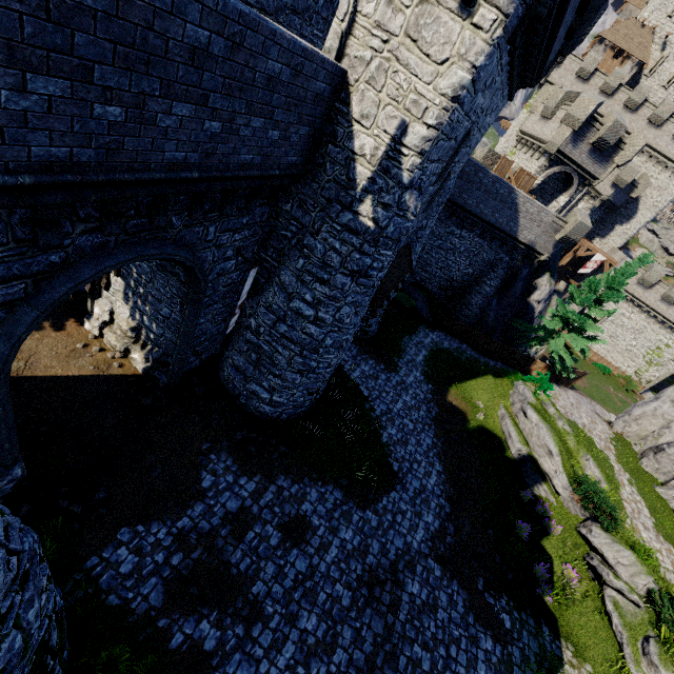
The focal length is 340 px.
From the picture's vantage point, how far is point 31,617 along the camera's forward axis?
14.3 feet

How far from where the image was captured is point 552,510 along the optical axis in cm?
1639

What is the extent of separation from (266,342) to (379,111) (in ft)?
25.4

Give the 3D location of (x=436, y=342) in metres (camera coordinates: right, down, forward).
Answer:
(7.29, 0.42, 24.67)

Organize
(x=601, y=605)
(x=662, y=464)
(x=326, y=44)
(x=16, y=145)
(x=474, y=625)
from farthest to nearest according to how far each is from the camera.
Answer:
1. (x=662, y=464)
2. (x=601, y=605)
3. (x=474, y=625)
4. (x=326, y=44)
5. (x=16, y=145)

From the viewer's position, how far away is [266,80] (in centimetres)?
625

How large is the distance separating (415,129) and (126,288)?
1013 centimetres

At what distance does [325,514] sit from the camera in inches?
465

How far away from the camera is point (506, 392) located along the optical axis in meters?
21.9

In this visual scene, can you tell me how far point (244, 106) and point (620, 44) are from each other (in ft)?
195

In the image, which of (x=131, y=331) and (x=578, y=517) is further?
(x=578, y=517)

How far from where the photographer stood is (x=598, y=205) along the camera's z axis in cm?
3809

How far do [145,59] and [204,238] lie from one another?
452cm

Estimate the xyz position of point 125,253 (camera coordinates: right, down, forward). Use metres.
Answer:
(-4.09, -1.62, 6.54)

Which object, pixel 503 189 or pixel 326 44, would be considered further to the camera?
pixel 503 189

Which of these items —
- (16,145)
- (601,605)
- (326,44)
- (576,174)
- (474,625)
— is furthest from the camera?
(576,174)

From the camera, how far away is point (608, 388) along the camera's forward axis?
37906 millimetres

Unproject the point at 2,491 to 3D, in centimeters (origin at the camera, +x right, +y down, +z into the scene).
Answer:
(-770, 355, 776)

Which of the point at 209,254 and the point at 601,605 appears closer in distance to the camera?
the point at 209,254

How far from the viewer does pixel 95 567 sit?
819 cm

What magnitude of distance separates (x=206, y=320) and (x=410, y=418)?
11081mm

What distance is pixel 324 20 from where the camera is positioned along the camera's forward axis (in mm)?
14055

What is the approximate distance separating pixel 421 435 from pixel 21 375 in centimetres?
1595
